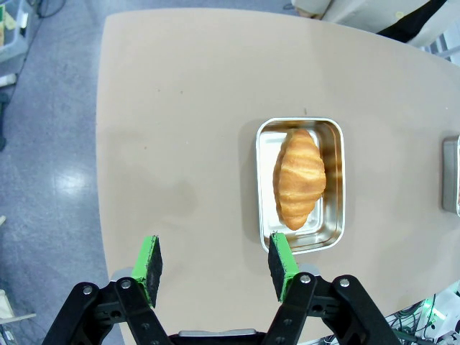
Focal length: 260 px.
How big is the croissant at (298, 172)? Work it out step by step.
Physical size ≈ 13.7 cm
Edge pixels: (293, 130), (304, 222)
Size in pixels = √((304 - 293)² + (222 - 130)²) = 93 px
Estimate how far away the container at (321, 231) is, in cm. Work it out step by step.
Physical size ≈ 19.7 cm
Edge pixels: (298, 118), (303, 252)
Size in pixels = √((303 - 298)² + (252 - 118)²) = 134 px
Depth = focal length · physical size / size in pixels = 260 · 19.7 / 134 = 38.2 cm
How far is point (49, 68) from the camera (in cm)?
108.6
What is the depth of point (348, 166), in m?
0.403
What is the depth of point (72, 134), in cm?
113.4
